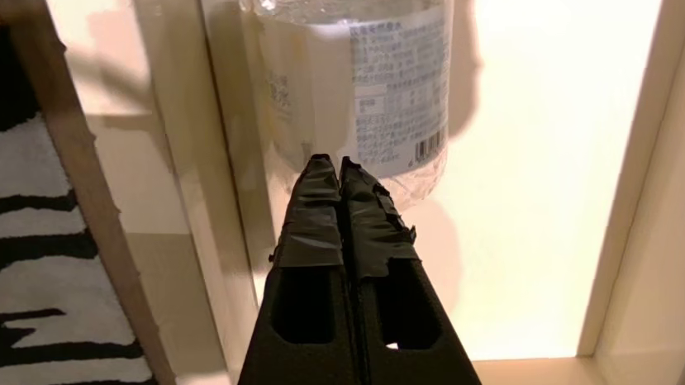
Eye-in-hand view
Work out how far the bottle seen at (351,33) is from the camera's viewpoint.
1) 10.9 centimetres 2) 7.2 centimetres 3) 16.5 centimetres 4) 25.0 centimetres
3)
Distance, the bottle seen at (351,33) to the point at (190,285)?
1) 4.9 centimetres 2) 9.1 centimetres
2)
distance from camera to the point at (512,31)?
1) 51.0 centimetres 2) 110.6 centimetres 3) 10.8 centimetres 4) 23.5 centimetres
4)
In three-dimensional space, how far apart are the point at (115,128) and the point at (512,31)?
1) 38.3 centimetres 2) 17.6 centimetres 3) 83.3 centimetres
2)
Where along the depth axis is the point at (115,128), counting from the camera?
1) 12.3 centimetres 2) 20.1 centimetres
1)
